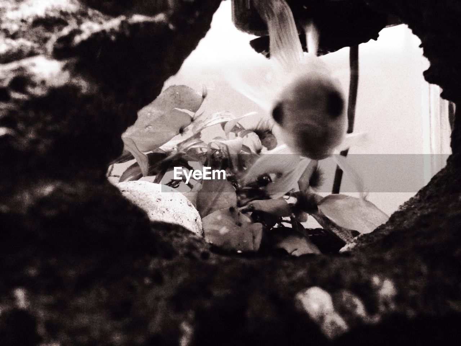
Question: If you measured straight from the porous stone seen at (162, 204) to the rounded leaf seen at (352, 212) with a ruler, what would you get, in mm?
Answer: 145 millimeters

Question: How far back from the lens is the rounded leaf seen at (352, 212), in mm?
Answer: 349 millimeters

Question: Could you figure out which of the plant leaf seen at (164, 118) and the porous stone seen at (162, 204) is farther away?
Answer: the plant leaf

